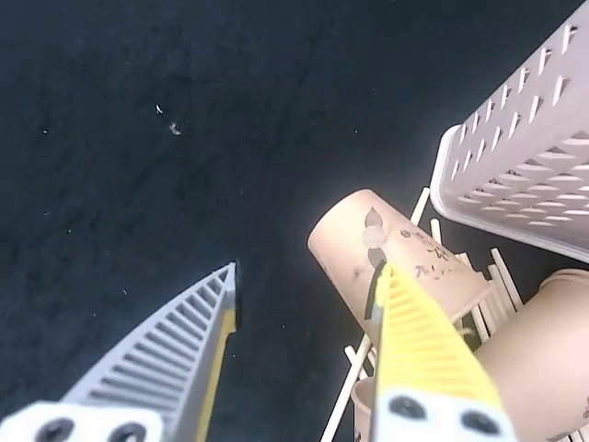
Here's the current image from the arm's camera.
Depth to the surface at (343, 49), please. 12.6 in
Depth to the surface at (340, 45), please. 12.6 in
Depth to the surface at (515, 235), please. 10.9 in
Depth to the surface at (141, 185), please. 11.1 in
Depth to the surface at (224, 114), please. 11.9 in
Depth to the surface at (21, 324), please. 10.3 in
